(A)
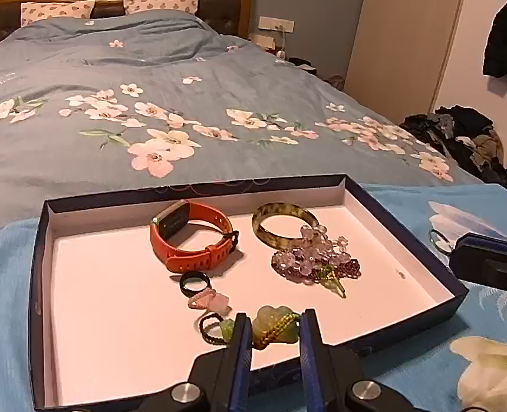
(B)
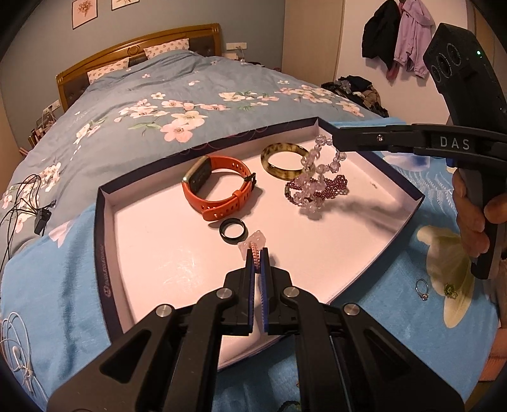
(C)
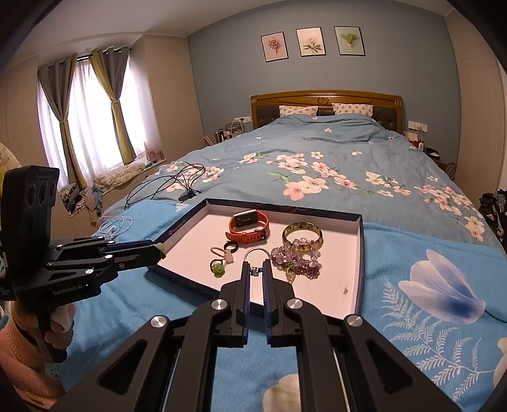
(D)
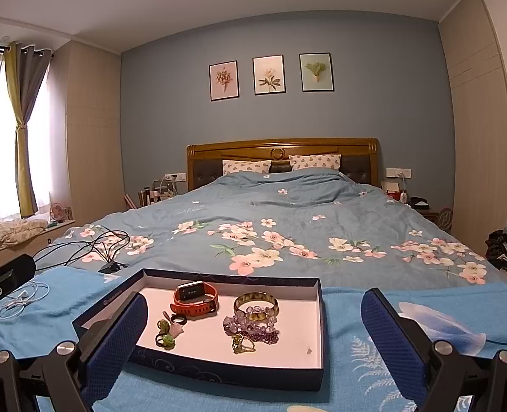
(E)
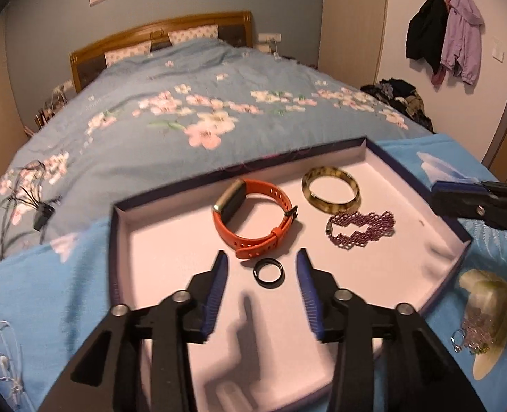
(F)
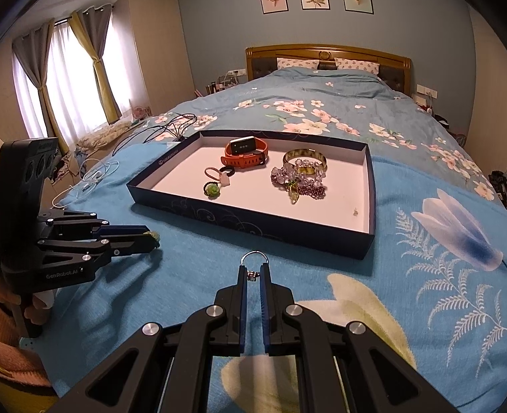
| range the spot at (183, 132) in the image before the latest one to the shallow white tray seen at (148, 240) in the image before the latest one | 28.0 cm |
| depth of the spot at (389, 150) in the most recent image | 47.2 cm |
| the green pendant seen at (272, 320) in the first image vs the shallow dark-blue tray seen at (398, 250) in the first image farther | the shallow dark-blue tray |
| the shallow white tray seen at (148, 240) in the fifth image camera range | 17.1 cm |
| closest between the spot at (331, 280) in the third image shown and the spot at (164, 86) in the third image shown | the spot at (331, 280) in the third image shown |
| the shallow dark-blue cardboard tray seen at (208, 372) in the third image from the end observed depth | 21.1 cm |
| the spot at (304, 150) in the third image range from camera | 89.4 cm |
